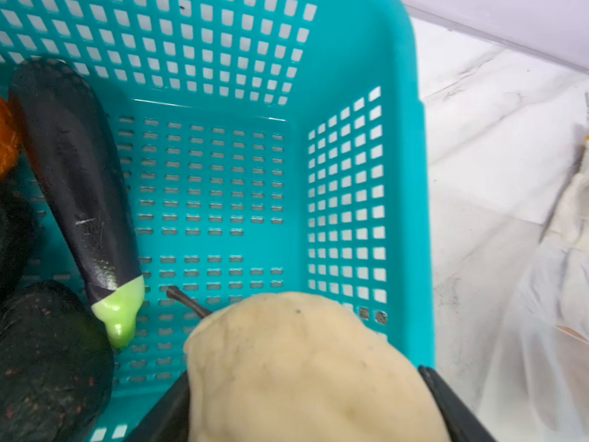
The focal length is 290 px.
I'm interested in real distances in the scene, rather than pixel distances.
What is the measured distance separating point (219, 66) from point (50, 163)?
0.351ft

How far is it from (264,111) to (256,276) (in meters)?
0.12

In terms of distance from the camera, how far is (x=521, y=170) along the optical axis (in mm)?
308

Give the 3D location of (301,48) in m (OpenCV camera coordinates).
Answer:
(0.005, -0.098, 0.178)

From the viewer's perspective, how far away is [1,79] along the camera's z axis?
193 millimetres

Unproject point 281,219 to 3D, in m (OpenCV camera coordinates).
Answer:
(-0.010, -0.001, 0.231)

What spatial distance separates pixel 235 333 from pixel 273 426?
0.02m

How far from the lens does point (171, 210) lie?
0.21 m

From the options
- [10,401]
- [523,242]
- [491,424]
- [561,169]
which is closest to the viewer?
[10,401]

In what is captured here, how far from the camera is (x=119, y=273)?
0.587 feet

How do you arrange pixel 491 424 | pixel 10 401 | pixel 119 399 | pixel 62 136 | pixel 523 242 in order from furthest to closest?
pixel 523 242, pixel 491 424, pixel 119 399, pixel 62 136, pixel 10 401

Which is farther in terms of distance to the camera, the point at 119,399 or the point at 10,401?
the point at 119,399

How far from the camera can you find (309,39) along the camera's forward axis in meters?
0.17

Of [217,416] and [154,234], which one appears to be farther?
[154,234]

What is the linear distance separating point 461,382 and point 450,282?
0.09 metres

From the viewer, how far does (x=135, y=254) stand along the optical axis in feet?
0.62

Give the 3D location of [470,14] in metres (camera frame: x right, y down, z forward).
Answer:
(0.194, -0.212, 0.311)

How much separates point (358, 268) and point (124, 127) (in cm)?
18.1

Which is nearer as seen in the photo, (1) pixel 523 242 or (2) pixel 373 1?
(2) pixel 373 1

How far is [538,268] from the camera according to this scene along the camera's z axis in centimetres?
30.1

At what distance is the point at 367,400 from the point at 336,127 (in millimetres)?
163

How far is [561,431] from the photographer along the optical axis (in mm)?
289

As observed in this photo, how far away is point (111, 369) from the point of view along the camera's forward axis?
0.18 m
